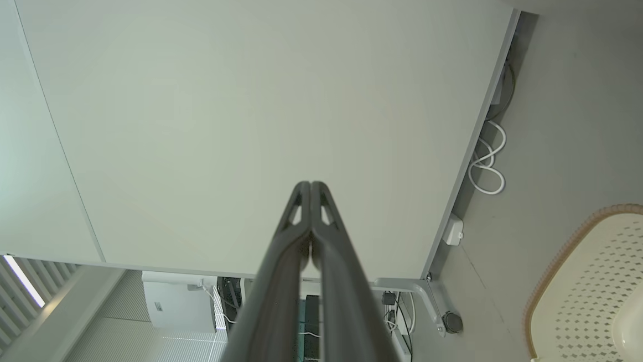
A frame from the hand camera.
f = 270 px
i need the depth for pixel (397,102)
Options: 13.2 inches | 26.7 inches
26.7 inches
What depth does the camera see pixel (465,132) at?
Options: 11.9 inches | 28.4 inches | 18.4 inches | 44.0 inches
28.4 inches
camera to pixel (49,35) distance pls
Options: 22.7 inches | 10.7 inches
22.7 inches
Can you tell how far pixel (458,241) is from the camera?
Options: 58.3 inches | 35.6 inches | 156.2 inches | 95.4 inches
35.6 inches
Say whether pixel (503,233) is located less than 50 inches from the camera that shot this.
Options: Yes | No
Yes
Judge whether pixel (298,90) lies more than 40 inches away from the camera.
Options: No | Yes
No
